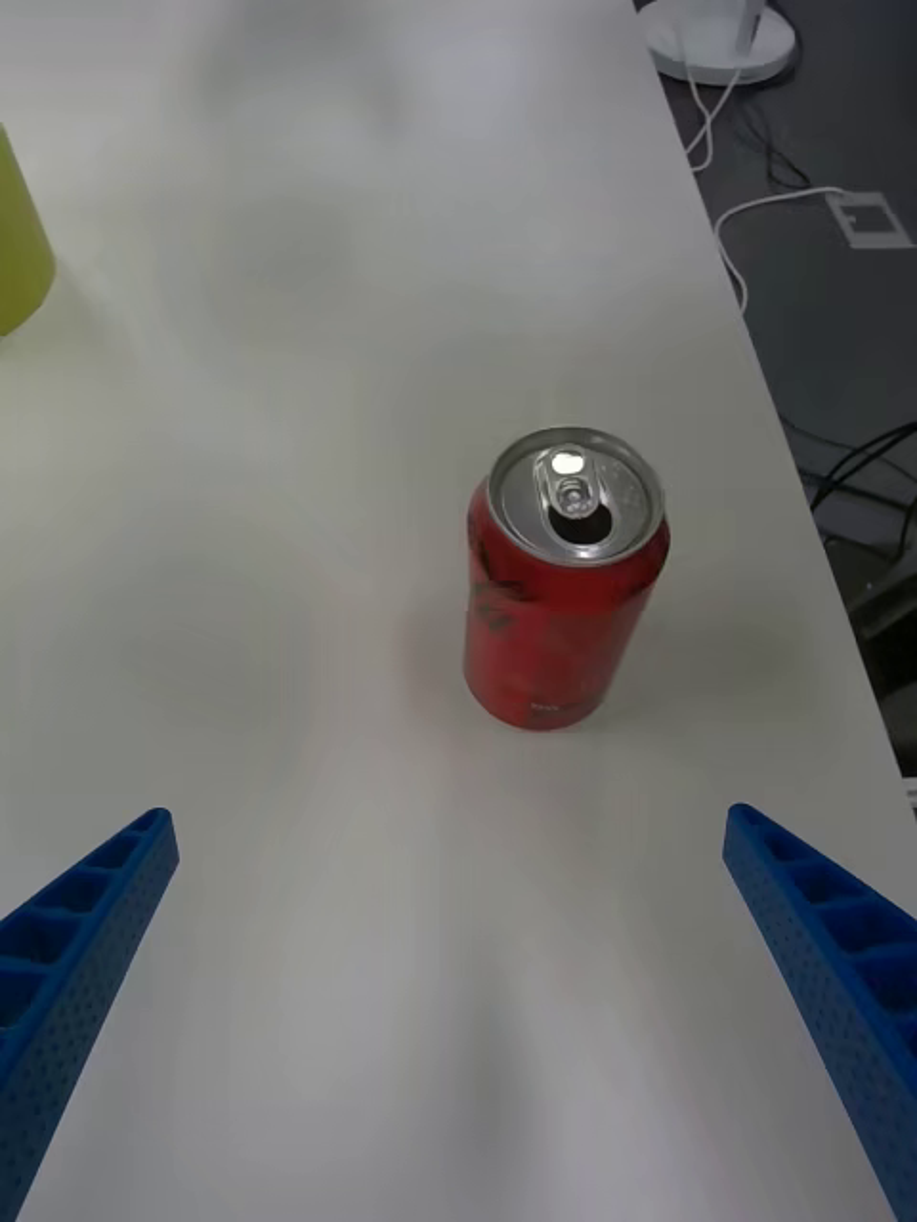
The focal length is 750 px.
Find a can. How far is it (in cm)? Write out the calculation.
Pixel: (562, 554)
Edge pixels: (470, 575), (654, 580)
Span in pixels = sqrt((654 - 470)**2 + (580 - 575)**2) = 184 px
Real span ~ 5.9 cm
Distance from the camera = focal length * real span / span in pixels = 750 * 5.9 / 184 = 24.0 cm
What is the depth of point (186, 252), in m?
0.491
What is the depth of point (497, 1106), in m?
0.254
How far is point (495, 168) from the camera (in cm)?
53.9
